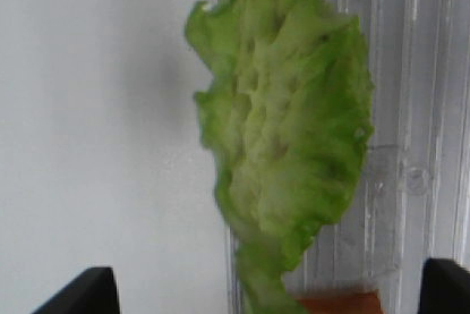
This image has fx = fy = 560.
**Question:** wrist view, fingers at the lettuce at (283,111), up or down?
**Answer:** up

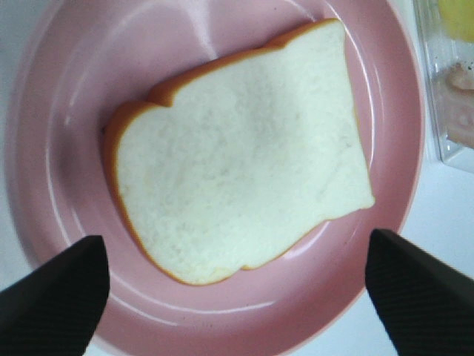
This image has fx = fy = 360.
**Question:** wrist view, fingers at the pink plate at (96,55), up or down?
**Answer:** up

